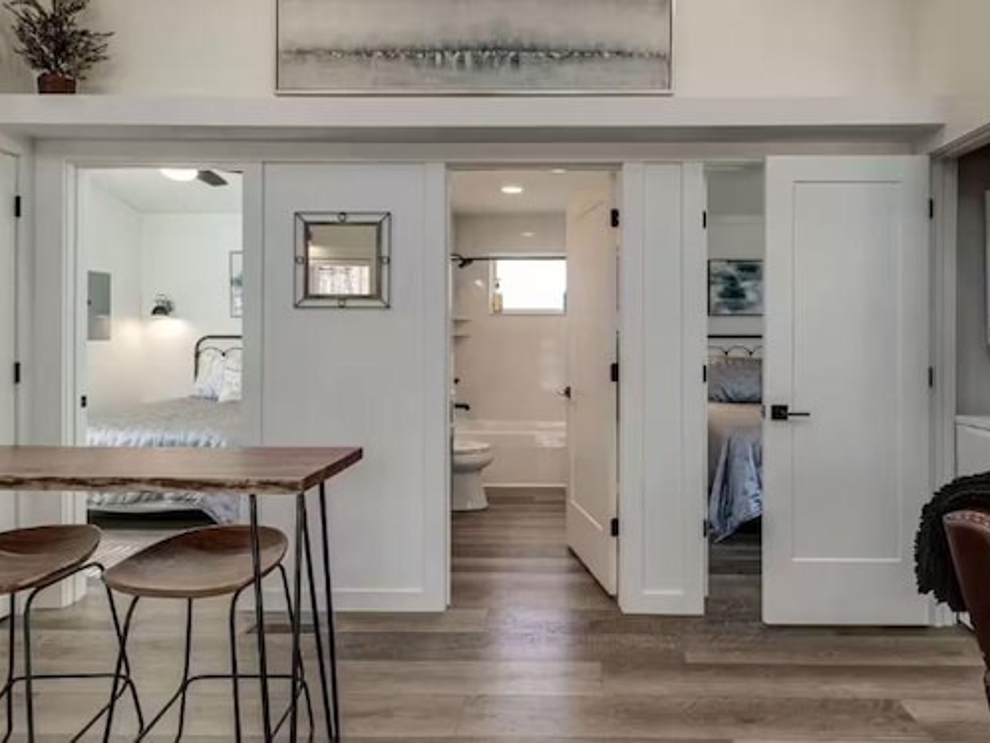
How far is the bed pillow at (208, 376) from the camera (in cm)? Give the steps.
Endpoints: (216, 353), (205, 398)
True span ≈ 38.4 cm
Apparent span = √((216 - 205)² + (398 - 353)²) = 46 px
Focal length ≈ 740 px
Distance from the camera = focal length · true span / apparent span = 740 · 38.4 / 46 = 617.7 cm
